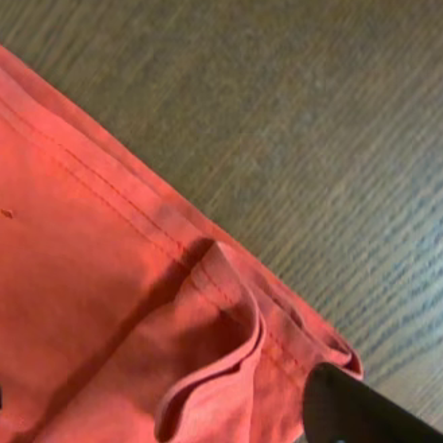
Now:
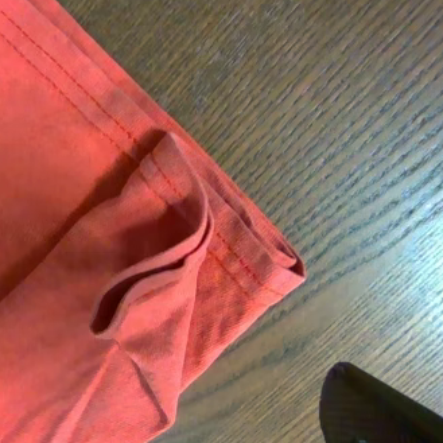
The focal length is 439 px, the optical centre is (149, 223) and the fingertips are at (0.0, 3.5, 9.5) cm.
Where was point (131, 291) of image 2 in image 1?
[191, 397]
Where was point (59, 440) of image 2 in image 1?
out of view
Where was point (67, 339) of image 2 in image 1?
[132, 442]
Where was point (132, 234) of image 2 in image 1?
[188, 338]
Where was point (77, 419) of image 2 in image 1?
out of view
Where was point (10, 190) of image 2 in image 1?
[71, 299]
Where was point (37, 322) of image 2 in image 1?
[102, 425]
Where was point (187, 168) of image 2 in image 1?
[236, 277]
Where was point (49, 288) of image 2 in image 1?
[112, 392]
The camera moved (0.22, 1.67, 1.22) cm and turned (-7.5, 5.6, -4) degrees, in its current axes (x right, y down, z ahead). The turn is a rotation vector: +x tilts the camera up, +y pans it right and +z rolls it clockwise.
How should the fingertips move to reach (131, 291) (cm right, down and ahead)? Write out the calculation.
Same point in image 1: (191, 397)
Lens distortion: small
With the camera's turn undone = (191, 397) rotated by (7.5, -5.6, 4) degrees = (137, 334)
Disparity in y = 334 - 291 = 43 px
Pixels from centre = 334 - 223 = 111 px
Depth = (focal length * move down - pixels from centre * move ahead) / disparity = (439 * 1.67 - 111 * 1.22) / 43 = (733.13 - 135.42) / 43 = 597.71 / 43 = 13.9 cm
Right of the camera = (x - centre x) * depth / focal length = (131 - 149) * 13.9 / 439 = -0.6 cm
Down from the camera = (y - centre y) * depth / focal length = (291 - 223) * 13.9 / 439 = 2.2 cm
Offset = (right, down, depth) - fingertips = (-0.6, 2.2, 13.9) - (0.0, 3.5, 9.5) = (-0.6, -1.3, 4.4) cm
Between the fingers? no
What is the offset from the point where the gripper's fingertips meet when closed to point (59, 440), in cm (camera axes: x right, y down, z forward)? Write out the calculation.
Same point in image 1: out of view, so can't triangulate
Estimated depth ~ 16.7 cm
Right of the camera = (x - centre x) * depth / focal length = (59 - 149) * 16.7 / 439 = -3.4 cm
Down from the camera = (y - centre y) * depth / focal length = (440 - 223) * 16.7 / 439 = 8.3 cm
Offset = (right, down, depth) - fingertips = (-3.4, 8.3, 16.7) - (0.0, 3.5, 9.5) = (-3.4, 4.8, 7.2) cm
Between the fingers? no
